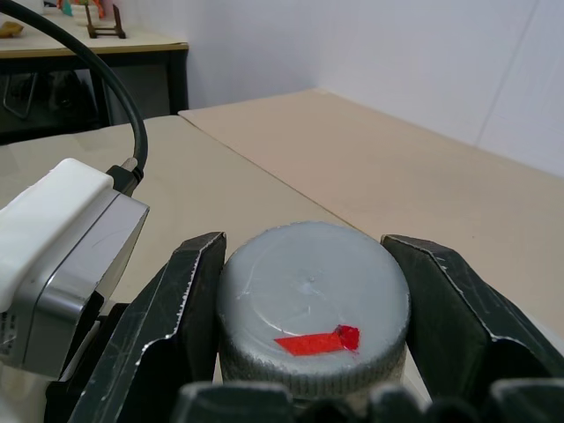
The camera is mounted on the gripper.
i need the depth for the surface at 277,190
a) 21.8 cm
b) 45.7 cm
=> b) 45.7 cm
Which is the closer of the two, the surface at 48,176 or the lid at 312,308?
a) the surface at 48,176
b) the lid at 312,308
=> b) the lid at 312,308
Please report the distance between the lens and the surface at 29,226.
a) 4.7 cm
b) 26.7 cm
c) 15.0 cm
d) 8.4 cm
=> d) 8.4 cm
Report the depth difference of the surface at 83,226 with respect to the surface at 162,291.
a) 1.1 cm
b) 2.2 cm
=> b) 2.2 cm
What's the distance between the surface at 48,176 and the lid at 312,308?
a) 8.3 cm
b) 11.8 cm
c) 5.8 cm
d) 16.8 cm
=> a) 8.3 cm
The surface at 268,174 — depth?
a) 32.5 cm
b) 75.2 cm
c) 49.4 cm
d) 114.4 cm
=> c) 49.4 cm
Compute the depth of the surface at 77,147 in camera coordinates.
a) 106.1 cm
b) 52.1 cm
c) 215.9 cm
=> b) 52.1 cm
